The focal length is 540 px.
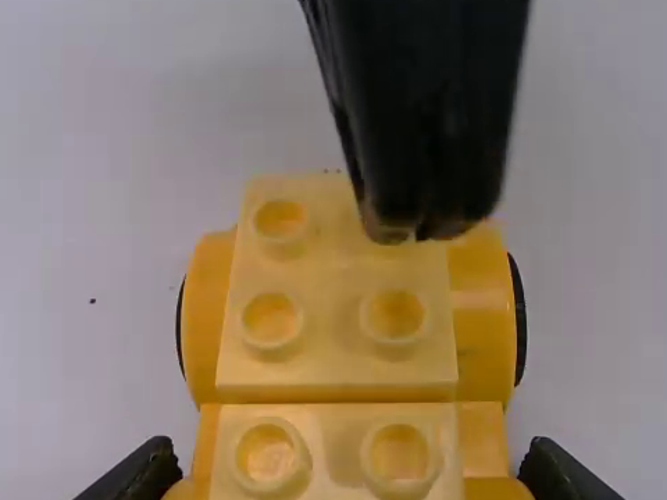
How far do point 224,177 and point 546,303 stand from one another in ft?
0.302

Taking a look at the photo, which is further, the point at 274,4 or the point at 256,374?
the point at 274,4

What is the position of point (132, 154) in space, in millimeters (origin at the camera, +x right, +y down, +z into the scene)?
(-61, -29, 167)

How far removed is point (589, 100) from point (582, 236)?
0.045 metres

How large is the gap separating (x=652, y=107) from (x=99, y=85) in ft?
0.567

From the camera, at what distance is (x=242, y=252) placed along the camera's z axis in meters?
0.082

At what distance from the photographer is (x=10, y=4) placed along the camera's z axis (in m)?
0.232

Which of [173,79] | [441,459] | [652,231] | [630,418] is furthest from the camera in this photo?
[173,79]

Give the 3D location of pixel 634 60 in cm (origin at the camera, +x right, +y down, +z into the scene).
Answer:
(8.6, -5.4, 15.4)

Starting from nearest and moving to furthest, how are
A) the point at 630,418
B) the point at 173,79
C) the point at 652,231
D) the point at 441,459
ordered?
1. the point at 441,459
2. the point at 630,418
3. the point at 652,231
4. the point at 173,79

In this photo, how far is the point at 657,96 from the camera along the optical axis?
14.5 cm

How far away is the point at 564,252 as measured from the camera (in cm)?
12.5

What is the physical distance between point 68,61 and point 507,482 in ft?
0.663

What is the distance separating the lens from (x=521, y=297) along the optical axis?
94mm

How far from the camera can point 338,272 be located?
0.078 metres

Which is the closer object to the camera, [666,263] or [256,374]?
[256,374]

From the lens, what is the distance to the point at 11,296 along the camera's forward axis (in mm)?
145

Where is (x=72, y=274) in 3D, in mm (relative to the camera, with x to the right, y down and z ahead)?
(-70, 7, 145)

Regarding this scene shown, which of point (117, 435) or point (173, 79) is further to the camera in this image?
point (173, 79)

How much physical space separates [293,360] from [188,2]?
0.181 m

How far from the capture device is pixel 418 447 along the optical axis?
0.219 ft

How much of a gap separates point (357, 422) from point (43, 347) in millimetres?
99

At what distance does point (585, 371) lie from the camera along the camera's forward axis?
10.9 centimetres
